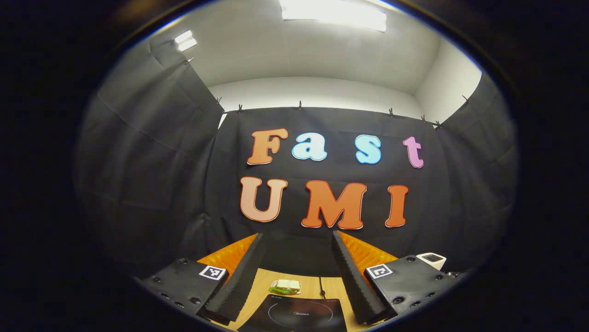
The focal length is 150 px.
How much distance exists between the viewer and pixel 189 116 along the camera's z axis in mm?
733

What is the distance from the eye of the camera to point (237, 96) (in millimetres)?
2045

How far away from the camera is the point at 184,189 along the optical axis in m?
0.695

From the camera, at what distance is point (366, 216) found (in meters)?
0.657

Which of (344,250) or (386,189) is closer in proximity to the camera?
(344,250)

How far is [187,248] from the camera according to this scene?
1.873ft

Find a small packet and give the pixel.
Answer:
[285, 287]

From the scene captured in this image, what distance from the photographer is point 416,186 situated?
2.042 feet

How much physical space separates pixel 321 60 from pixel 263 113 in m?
1.559

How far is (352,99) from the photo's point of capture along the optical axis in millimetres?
1736

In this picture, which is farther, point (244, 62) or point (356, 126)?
point (244, 62)

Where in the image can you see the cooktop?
[294, 313]

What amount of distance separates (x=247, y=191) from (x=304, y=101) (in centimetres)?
156.9

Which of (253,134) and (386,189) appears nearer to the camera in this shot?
(386,189)

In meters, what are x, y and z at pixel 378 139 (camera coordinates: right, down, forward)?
(0.524, -0.194, 0.785)

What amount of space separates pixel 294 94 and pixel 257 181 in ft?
5.386

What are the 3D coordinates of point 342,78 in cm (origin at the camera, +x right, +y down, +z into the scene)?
(80.6, -166.3, 192.4)

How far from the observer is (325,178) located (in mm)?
781

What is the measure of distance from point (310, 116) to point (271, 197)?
656 millimetres
